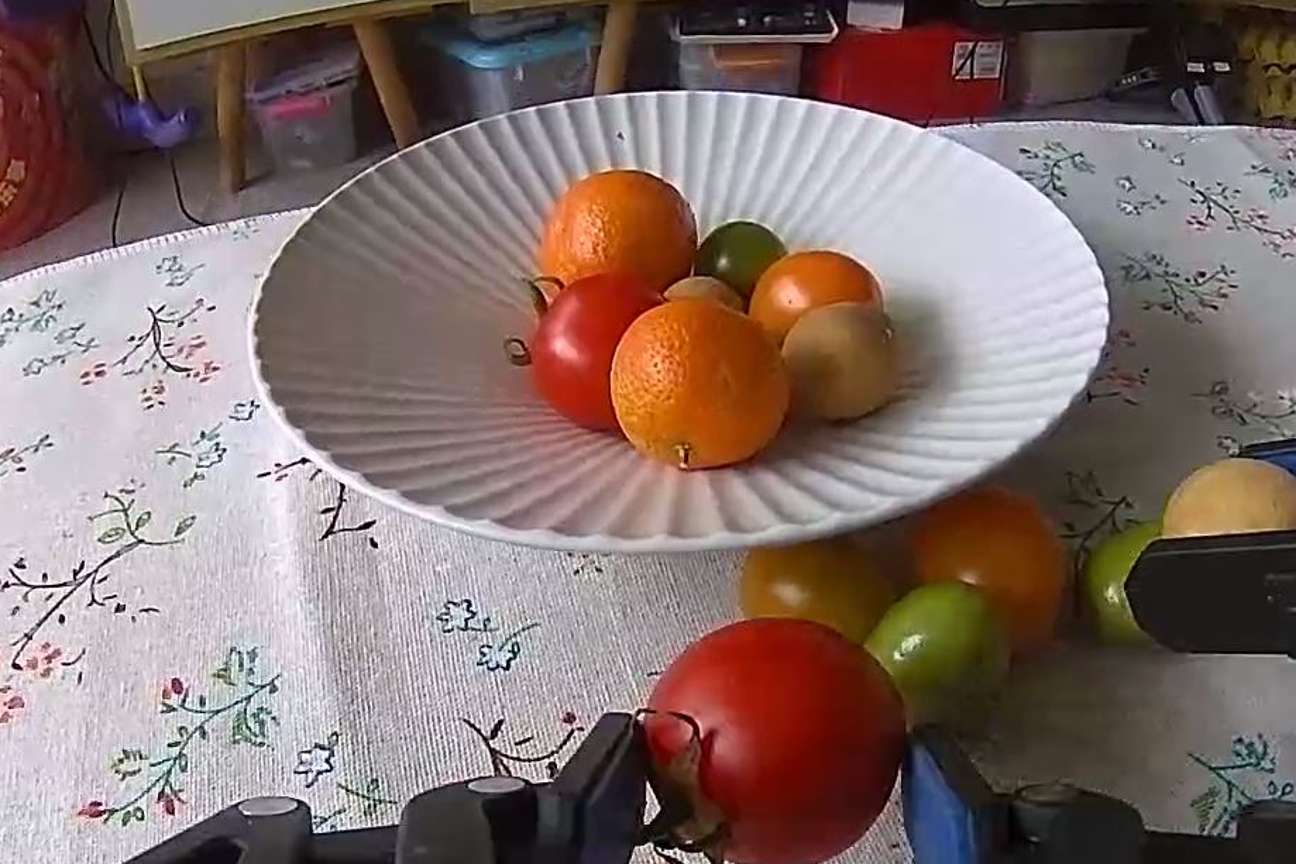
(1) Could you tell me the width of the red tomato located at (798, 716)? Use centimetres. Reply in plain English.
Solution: A grasp on the red tomato located at (798, 716) requires a jaw opening of about 3.6 cm.
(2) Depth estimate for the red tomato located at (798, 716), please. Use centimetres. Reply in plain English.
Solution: From the viewpoint of this photo, the red tomato located at (798, 716) is 13.9 cm away.
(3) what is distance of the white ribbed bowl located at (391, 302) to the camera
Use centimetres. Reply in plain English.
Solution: The white ribbed bowl located at (391, 302) lies at roughly 25.0 cm from the camera.
